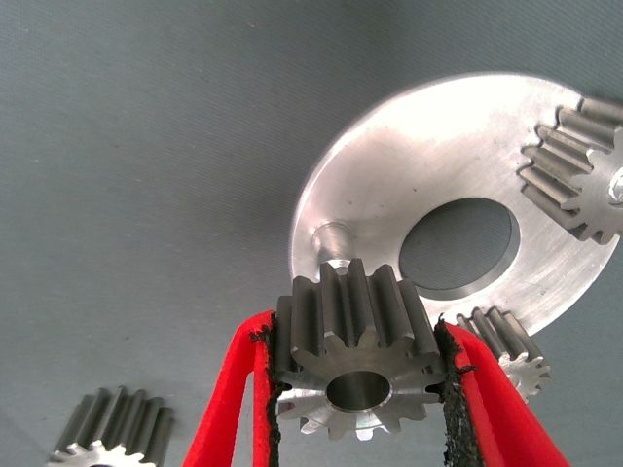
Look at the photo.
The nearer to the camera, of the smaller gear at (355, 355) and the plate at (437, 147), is the smaller gear.
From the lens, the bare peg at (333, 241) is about 14 cm away.
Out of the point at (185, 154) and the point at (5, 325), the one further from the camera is the point at (5, 325).
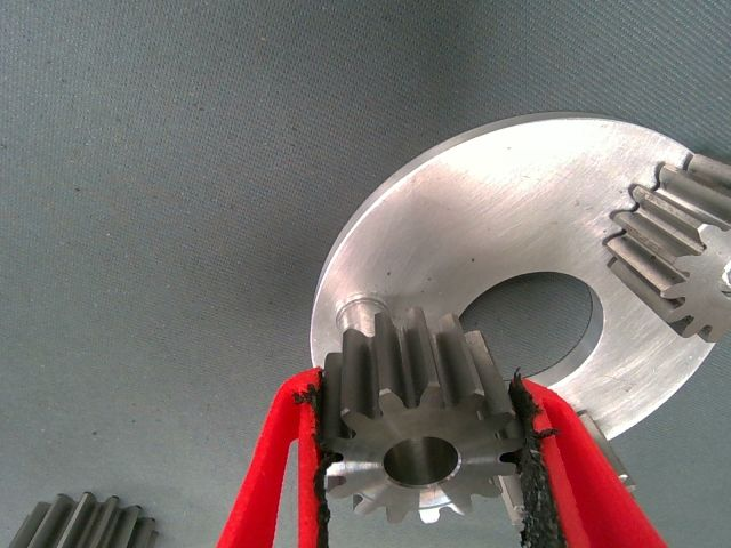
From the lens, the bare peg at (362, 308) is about 13 cm away.
